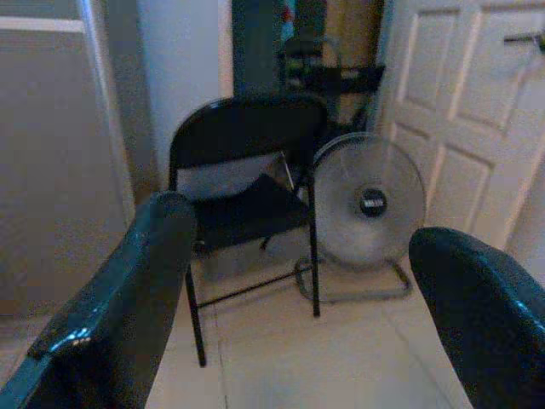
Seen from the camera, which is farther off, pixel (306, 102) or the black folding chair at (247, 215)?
Of the pair pixel (306, 102) and the black folding chair at (247, 215), the one farther out is the black folding chair at (247, 215).
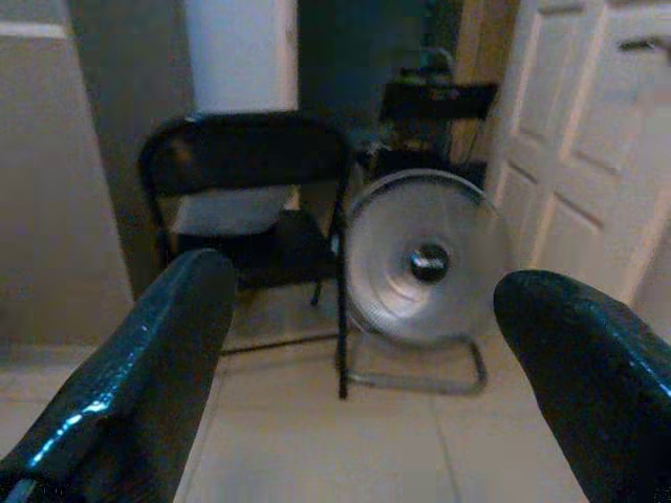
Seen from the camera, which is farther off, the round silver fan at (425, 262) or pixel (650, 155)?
Of the pair the round silver fan at (425, 262) and pixel (650, 155), the one farther out is the round silver fan at (425, 262).
